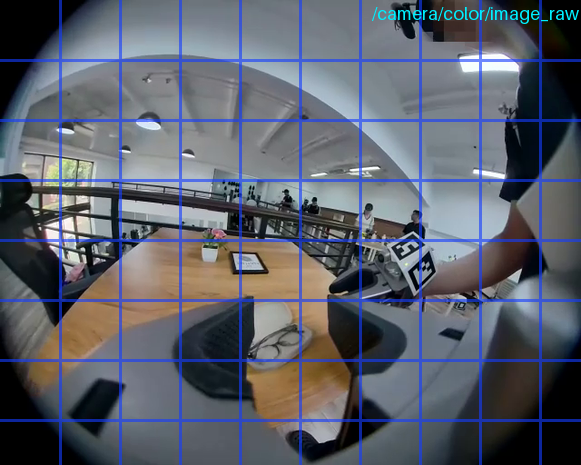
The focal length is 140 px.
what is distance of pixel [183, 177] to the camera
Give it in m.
Close to 4.32 meters.
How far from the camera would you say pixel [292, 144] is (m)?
Maybe 4.71 meters.
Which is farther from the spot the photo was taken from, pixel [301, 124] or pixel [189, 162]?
Pixel [189, 162] is the farther one.
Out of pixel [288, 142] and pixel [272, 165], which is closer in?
Pixel [288, 142], I think.
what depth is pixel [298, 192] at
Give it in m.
Around 5.37 meters.
